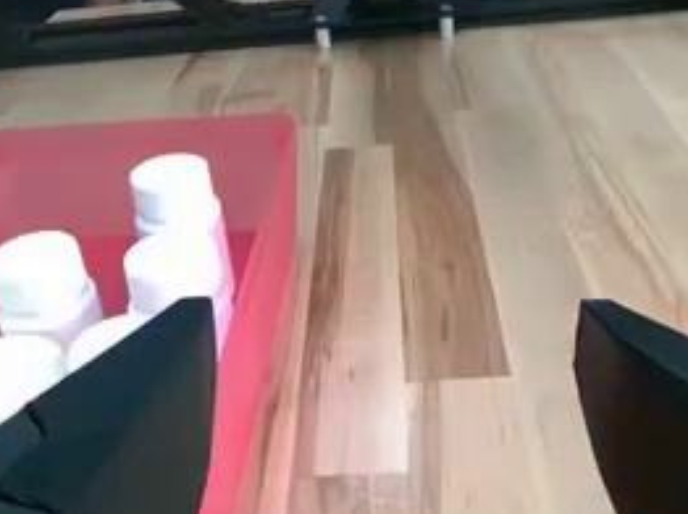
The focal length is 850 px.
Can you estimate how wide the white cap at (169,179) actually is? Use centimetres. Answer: 3.3
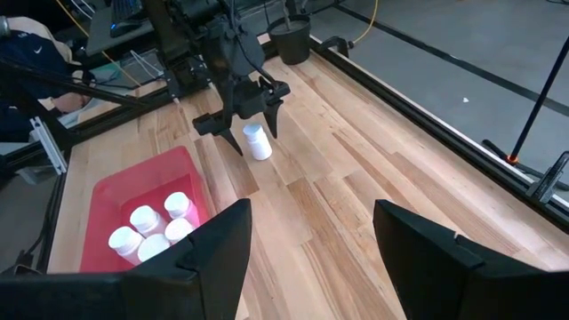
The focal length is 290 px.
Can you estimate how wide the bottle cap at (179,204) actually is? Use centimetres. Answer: 4.2
